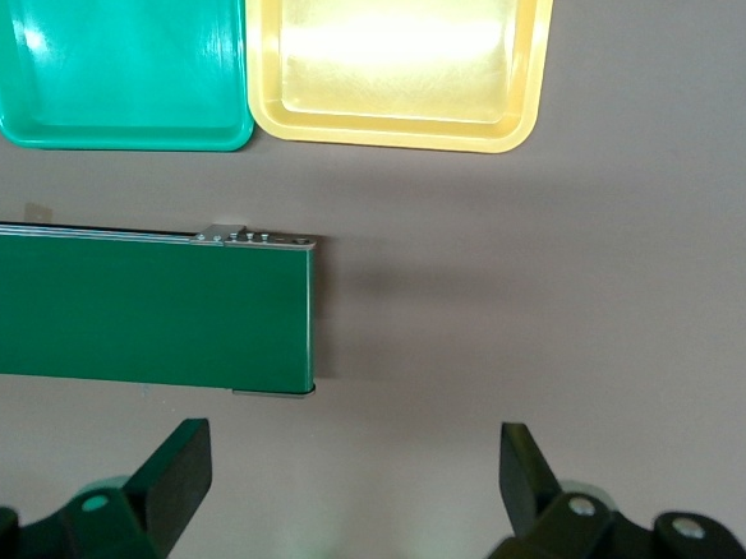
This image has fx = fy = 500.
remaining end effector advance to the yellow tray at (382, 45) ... 323 millimeters.
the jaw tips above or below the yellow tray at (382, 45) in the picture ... Below.
